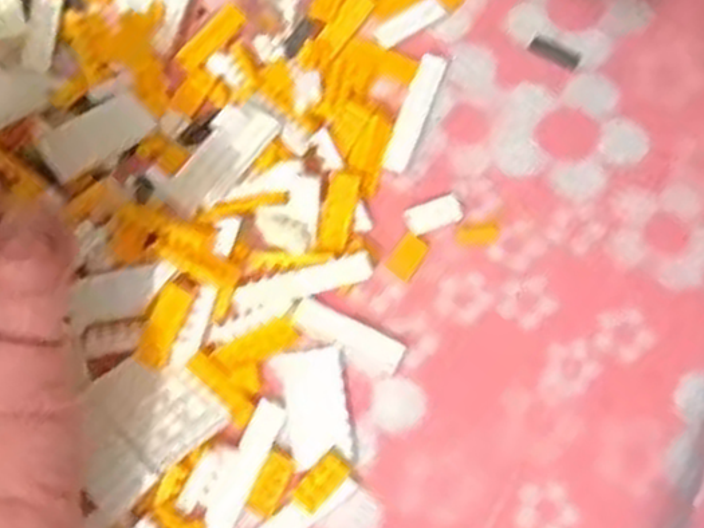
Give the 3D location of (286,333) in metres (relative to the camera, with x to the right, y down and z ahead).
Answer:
(-0.018, 0.019, 0.290)

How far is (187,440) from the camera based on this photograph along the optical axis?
275 mm

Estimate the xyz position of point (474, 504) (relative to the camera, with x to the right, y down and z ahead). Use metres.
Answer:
(0.033, 0.064, 0.279)

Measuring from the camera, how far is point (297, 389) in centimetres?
28.4

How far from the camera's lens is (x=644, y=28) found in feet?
1.07

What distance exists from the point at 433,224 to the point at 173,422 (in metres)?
0.09

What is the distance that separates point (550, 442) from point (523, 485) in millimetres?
14

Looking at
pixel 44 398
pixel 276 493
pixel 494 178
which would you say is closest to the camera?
pixel 44 398

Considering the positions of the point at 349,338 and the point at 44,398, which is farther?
the point at 349,338

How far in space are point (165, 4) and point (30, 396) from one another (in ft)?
0.46

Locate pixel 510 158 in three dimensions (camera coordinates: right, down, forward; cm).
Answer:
(4.8, -3.2, 31.2)

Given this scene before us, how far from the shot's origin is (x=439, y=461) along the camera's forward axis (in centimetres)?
28.3

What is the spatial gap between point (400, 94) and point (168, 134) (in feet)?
0.23

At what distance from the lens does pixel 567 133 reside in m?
0.31

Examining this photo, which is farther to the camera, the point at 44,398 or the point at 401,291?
the point at 401,291

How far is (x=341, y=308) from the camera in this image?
0.29 metres

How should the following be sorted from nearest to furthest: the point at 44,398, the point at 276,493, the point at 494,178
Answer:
the point at 44,398 → the point at 276,493 → the point at 494,178

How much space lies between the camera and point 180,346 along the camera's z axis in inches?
11.10

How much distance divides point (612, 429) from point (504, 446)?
0.101ft

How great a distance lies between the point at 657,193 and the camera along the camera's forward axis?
0.30 m

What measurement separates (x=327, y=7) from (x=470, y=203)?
0.07m

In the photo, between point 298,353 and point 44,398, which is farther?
point 298,353

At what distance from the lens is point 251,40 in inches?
12.36
